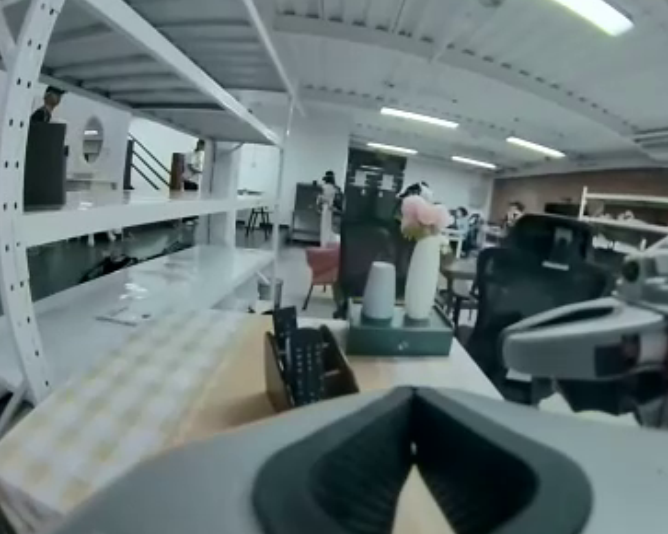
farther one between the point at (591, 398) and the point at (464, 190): The point at (464, 190)
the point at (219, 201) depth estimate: 1.14m
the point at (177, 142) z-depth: 4.27m
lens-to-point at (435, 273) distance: 0.63m
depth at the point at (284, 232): 5.40m
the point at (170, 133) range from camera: 4.19m
